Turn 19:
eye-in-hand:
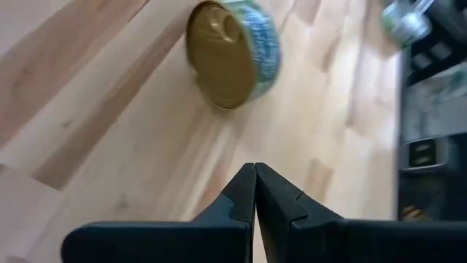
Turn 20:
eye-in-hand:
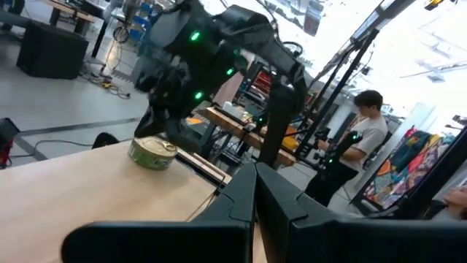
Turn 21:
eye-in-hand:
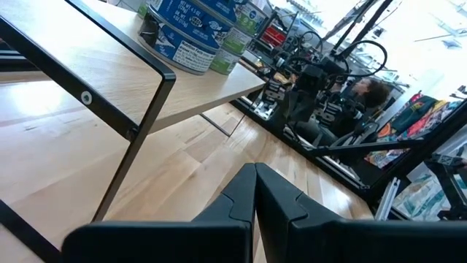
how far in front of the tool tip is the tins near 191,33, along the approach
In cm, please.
14.7 centimeters
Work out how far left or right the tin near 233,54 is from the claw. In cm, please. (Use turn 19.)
left by 1.1 centimeters
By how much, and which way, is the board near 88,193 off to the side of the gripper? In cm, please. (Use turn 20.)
left by 20.6 centimeters
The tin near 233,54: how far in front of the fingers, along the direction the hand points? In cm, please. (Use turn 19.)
8.3 centimeters
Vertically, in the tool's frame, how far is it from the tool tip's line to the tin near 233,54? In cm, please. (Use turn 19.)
up by 5.1 centimeters
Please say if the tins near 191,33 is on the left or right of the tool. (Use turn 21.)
left
